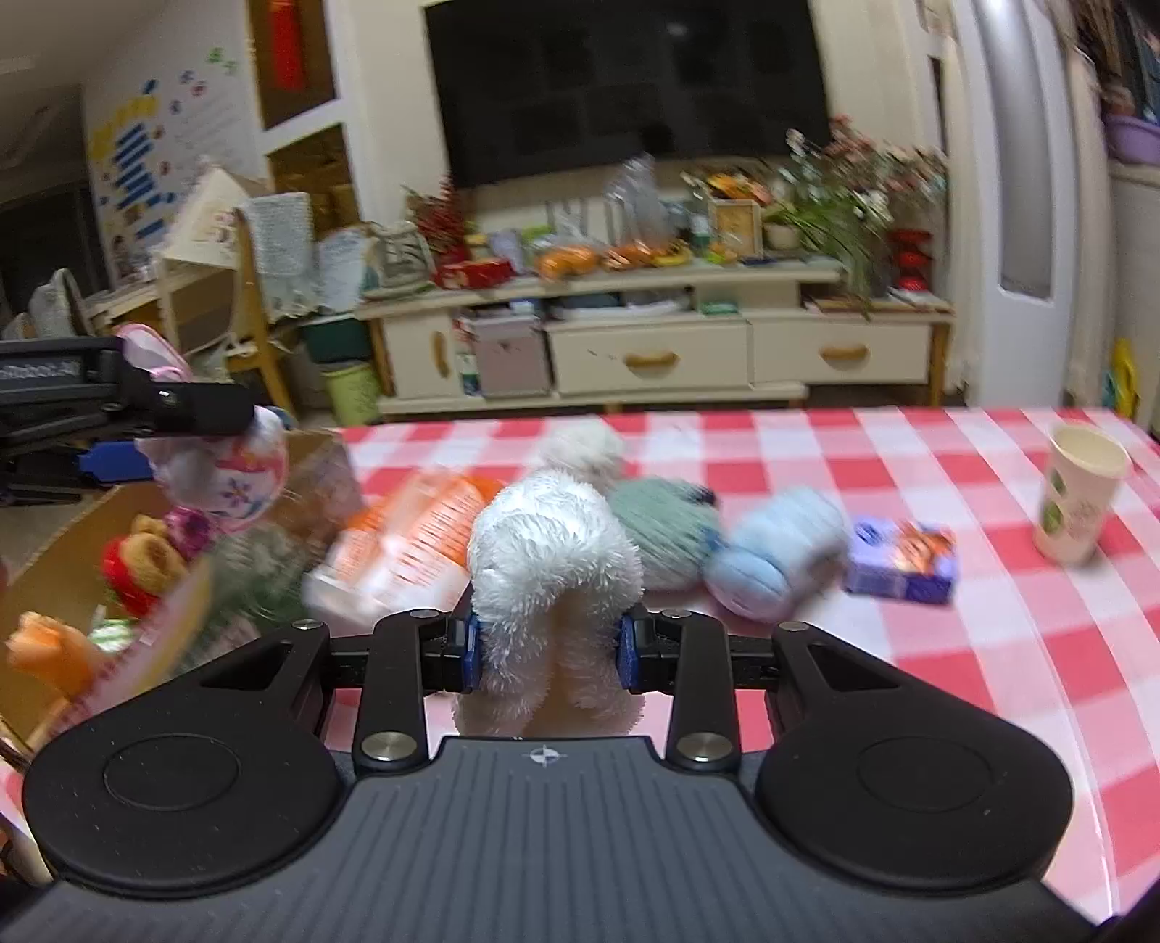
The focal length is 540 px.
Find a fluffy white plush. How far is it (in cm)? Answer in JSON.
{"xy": [555, 552], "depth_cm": 10.6}
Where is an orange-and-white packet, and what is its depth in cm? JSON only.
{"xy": [414, 545], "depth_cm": 27.1}
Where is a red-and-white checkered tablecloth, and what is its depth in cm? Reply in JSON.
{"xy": [907, 450], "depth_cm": 39.4}
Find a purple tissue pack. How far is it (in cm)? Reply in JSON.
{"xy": [903, 559], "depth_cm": 25.6}
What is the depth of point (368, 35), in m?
1.32
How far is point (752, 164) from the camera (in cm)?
131.9
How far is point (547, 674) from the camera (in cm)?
11.2
